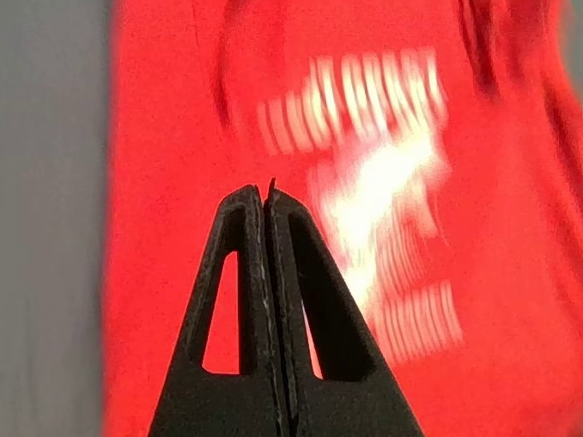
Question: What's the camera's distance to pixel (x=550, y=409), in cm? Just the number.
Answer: 43.1

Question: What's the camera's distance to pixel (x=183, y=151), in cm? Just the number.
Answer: 28.3

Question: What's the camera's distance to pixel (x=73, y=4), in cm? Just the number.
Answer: 25.2

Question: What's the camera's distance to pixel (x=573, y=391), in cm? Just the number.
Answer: 44.5

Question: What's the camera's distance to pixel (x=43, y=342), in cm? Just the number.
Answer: 25.6

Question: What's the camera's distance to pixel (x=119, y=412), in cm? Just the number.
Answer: 28.5

